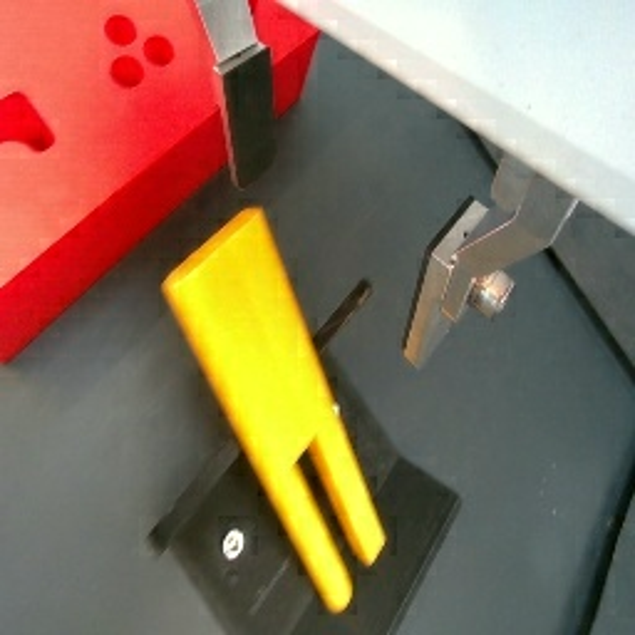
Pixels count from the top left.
How much jaw opening does the yellow-orange elongated block located at (234, 303) require?
~4.3 cm
From the camera's point of view, which is nearer: the red board located at (110, 117) or the yellow-orange elongated block located at (234, 303)?
The yellow-orange elongated block
